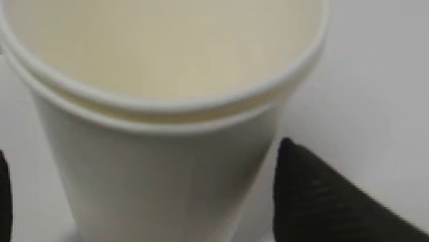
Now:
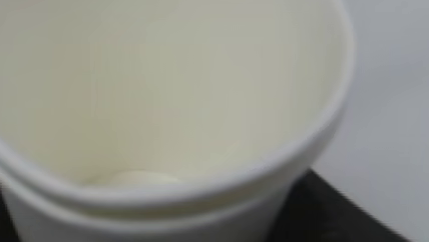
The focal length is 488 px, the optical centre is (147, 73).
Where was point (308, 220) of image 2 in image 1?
on the gripper
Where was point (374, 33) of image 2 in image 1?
out of view
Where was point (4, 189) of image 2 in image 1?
on the gripper
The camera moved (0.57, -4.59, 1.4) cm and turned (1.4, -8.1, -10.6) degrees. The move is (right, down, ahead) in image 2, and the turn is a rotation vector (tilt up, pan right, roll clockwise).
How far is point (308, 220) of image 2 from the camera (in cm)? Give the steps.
Match in image 1: it moves with the camera, so can't triangulate
Depth by eye ≈ 9.0 cm
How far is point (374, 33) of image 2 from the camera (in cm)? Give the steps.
Match in image 1: out of view, so can't triangulate
Depth by eye ≈ 30.3 cm
